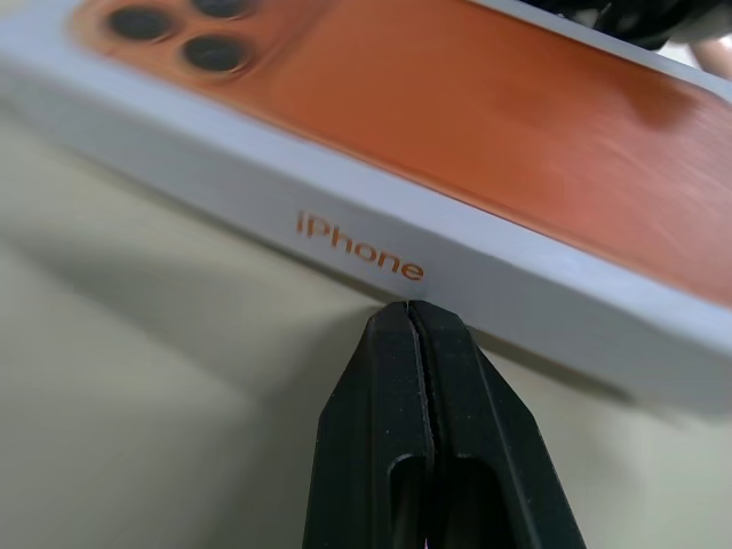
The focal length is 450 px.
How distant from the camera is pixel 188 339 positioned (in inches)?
3.55

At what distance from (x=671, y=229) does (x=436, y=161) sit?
0.151 ft

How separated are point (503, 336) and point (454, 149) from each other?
0.039m

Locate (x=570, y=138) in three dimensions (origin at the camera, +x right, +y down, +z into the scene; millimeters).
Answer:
(42, -28, 92)

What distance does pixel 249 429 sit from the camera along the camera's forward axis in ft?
0.272

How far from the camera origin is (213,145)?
0.260 ft

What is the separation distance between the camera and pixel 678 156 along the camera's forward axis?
9.4cm

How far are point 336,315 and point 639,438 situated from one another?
0.075 metres

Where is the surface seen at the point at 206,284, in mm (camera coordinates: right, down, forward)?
(-35, 2, 98)

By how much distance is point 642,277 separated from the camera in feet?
0.253

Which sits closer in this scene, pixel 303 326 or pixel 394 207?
pixel 394 207

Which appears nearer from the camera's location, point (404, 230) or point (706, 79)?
point (404, 230)

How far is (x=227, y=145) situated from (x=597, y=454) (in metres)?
0.097

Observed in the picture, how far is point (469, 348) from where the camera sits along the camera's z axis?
0.070m

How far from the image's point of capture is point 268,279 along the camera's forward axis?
0.337 ft

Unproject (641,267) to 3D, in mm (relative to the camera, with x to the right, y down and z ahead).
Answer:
(48, -1, 78)

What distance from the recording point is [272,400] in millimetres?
87

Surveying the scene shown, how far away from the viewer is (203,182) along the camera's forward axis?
88 millimetres

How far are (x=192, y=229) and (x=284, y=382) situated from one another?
42mm

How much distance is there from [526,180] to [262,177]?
4.9 cm
